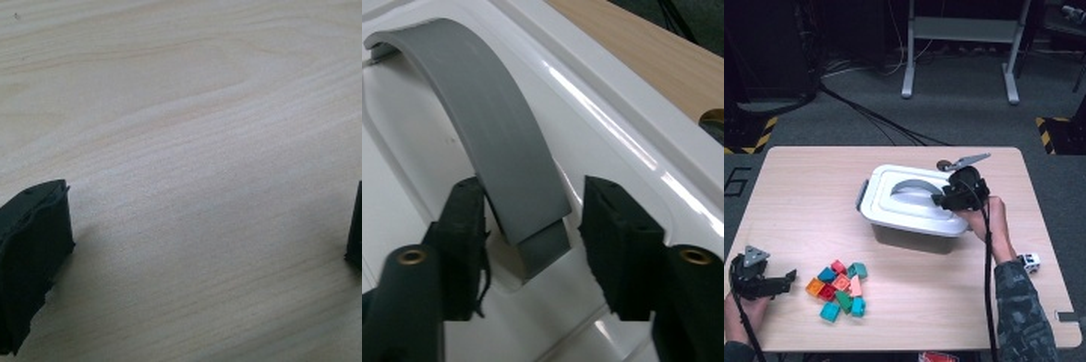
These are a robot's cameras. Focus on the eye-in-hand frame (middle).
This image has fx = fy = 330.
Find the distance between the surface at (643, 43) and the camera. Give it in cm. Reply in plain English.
Measured from the camera, the surface at (643, 43) is 36.5 cm away.
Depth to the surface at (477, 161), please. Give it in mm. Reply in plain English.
The distance between the lens and the surface at (477, 161) is 110 mm.
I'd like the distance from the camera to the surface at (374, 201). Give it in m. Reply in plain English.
In camera coordinates, the surface at (374, 201) has a depth of 0.197 m.
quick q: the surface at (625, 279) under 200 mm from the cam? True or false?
True
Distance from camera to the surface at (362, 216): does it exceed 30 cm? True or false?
False
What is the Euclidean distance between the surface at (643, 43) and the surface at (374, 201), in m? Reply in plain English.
A string stretched from the surface at (643, 43) to the surface at (374, 201) would measure 0.315 m.
